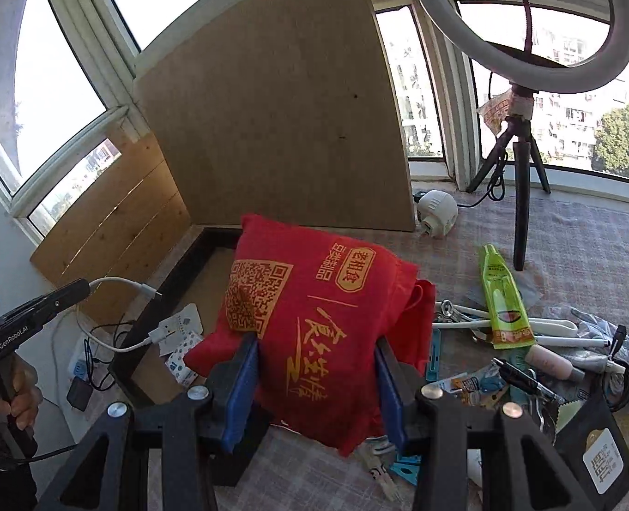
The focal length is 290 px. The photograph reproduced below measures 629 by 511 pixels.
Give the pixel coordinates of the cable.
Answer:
(146,290)

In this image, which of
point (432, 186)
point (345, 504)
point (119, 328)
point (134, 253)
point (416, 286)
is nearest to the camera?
point (416, 286)

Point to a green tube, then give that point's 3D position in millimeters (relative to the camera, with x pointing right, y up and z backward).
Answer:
(503,301), at (199, -47, -249)

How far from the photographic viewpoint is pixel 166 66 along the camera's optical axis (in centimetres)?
41.7

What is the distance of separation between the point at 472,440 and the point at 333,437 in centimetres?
6.7

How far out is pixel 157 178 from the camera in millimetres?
635

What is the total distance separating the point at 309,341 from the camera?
0.11m

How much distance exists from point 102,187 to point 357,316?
2.288 ft

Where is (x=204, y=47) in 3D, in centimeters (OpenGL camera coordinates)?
(-18.6, 35.6, -36.2)

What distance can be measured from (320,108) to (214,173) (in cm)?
28.7

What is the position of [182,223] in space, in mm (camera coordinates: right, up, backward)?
(-345, 85, -684)

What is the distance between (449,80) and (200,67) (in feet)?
1.33

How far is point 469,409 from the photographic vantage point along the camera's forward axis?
0.07 metres

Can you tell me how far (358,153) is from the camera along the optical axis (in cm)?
37.5

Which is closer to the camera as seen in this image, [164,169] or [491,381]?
[491,381]

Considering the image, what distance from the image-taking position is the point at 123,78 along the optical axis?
506 millimetres

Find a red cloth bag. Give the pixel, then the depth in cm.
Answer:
(314, 308), 11.3 cm

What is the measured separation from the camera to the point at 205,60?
1.242ft

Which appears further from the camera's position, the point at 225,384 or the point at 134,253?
the point at 134,253

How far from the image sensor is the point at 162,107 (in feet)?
1.62
